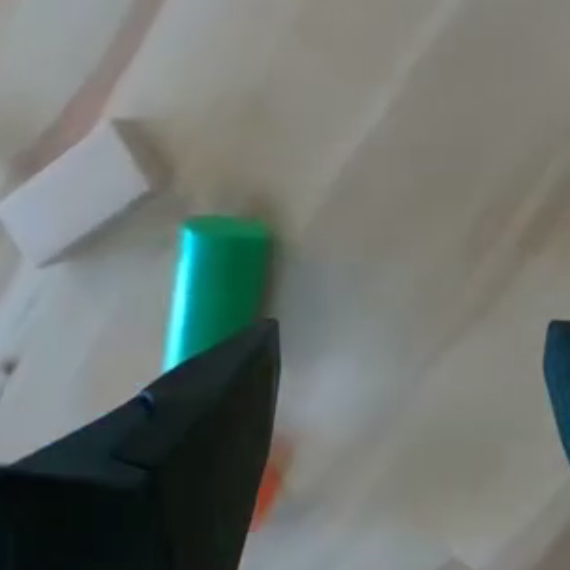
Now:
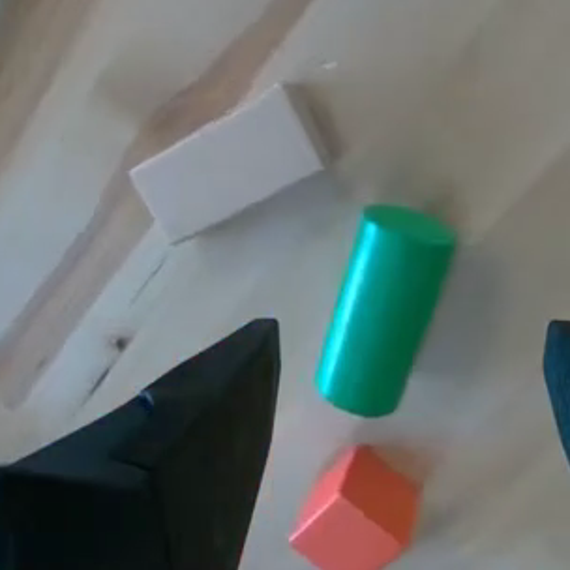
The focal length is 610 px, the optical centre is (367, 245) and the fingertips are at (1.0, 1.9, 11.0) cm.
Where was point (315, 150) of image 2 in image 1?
[145, 174]
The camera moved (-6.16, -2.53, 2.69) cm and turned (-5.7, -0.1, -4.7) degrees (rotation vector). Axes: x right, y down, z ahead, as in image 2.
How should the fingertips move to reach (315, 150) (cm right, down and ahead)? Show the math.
Match in image 1: (145, 174)
Lens distortion: small
With the camera's turn undone = (145, 174) rotated by (5.7, 0.1, 4.7) degrees = (151, 93)
Disparity in x = 151 − 315 = -164 px
Pixels from centre = 151 − 367 = -216 px
Depth = (focal length × move right − pixels from centre × move ahead) / disparity = (610 × (-6.16) − (-216) × 2.69) / (-164) = (-3757.6 − (-581.04)) / (-164) = -3176.56 / (-164) = 19.4 cm
Right of the camera = (x − centre x) × depth / focal length = (315 − 367) × 19.4 / 610 = -1.7 cm
Down from the camera = (y − centre y) × depth / focal length = (150 − 245) × 19.4 / 610 = -3.0 cm
From the fingertips = (right, down, depth) − fingertips = (-1.7, -3.0, 19.4) − (1.0, 1.9, 11.0) = (-2.7, -4.9, 8.4) cm
Between the fingers? no
